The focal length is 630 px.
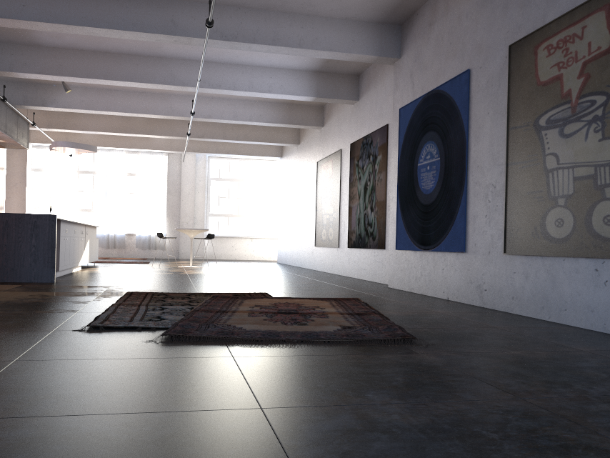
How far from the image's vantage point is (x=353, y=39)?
9.41 m

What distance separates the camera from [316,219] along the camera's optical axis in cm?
1564

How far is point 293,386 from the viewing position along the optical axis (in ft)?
9.12

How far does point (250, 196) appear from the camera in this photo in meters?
23.7

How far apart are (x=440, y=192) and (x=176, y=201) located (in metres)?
16.2

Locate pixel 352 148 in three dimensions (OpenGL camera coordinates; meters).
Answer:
(0.96, 1.61, -12.73)

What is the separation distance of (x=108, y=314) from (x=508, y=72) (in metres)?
4.47

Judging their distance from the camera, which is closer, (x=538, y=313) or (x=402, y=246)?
(x=538, y=313)

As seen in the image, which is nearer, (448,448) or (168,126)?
(448,448)

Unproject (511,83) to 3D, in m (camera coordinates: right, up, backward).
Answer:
(2.08, 1.46, -6.32)

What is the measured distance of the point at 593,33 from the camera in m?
5.09

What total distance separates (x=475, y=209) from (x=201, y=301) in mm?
3151

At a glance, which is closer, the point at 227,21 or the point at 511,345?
the point at 511,345

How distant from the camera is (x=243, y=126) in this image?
17.8 meters

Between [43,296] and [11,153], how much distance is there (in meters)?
14.0

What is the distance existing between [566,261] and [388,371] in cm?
290

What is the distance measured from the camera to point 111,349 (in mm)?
3624

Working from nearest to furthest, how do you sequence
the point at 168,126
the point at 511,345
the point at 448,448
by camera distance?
the point at 448,448 → the point at 511,345 → the point at 168,126

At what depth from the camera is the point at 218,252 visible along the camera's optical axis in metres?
23.3

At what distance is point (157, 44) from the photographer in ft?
35.9

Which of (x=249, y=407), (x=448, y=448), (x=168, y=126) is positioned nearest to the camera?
(x=448, y=448)

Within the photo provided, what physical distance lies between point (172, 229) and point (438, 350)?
64.9 feet

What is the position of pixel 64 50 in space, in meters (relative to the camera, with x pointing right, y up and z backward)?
(-4.22, 3.13, -11.32)
